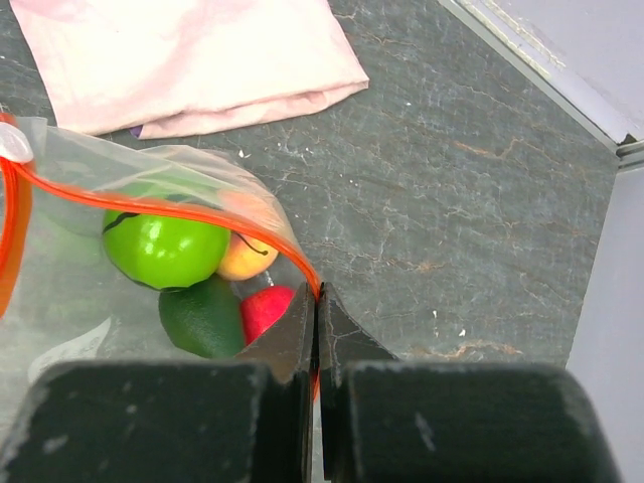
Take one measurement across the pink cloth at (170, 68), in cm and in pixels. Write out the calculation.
Physical size ~ 30.7 cm
Edge pixels: (39, 68), (361, 68)
Apparent size = 361 - 39 = 322 px
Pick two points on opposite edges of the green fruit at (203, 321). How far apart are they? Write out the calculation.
Physical size ~ 5.5 cm
Edge pixels: (168, 333), (240, 310)
Apparent size = sqrt((240 - 168)**2 + (333 - 310)**2) = 76 px
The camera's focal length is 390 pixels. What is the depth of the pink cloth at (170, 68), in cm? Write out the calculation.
Distance = focal length * physical size / apparent size = 390 * 30.7 / 322 = 37.2 cm
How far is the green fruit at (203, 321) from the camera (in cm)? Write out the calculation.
Distance = focal length * physical size / apparent size = 390 * 5.5 / 76 = 28.2 cm
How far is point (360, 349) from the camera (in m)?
0.084
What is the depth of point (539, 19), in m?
0.538
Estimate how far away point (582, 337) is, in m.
0.552
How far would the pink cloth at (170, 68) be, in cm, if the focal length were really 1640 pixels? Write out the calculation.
Distance = focal length * physical size / apparent size = 1640 * 30.7 / 322 = 156.4 cm
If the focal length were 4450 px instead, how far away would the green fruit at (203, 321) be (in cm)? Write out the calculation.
Distance = focal length * physical size / apparent size = 4450 * 5.5 / 76 = 322.0 cm
